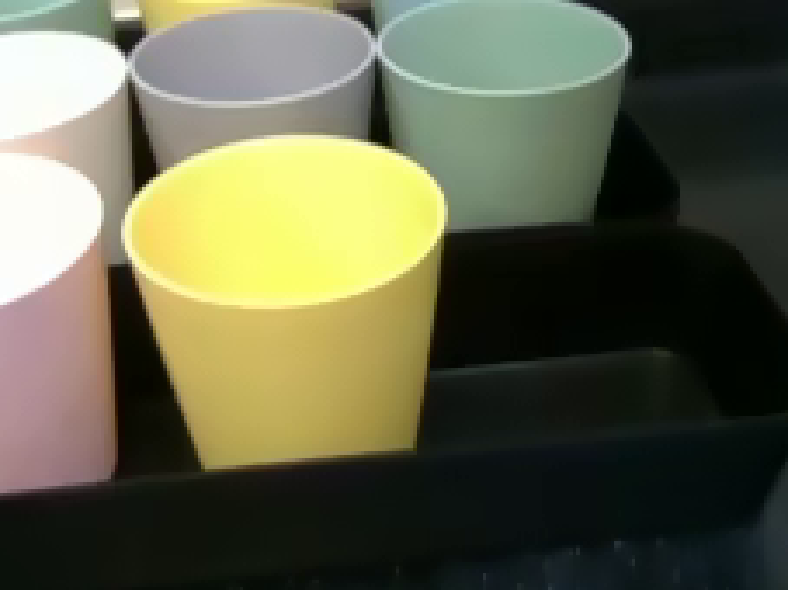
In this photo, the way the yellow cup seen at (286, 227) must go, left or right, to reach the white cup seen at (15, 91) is left.
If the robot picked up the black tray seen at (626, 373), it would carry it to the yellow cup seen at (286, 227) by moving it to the left in the frame.
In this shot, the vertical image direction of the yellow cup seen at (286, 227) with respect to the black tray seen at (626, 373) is up.
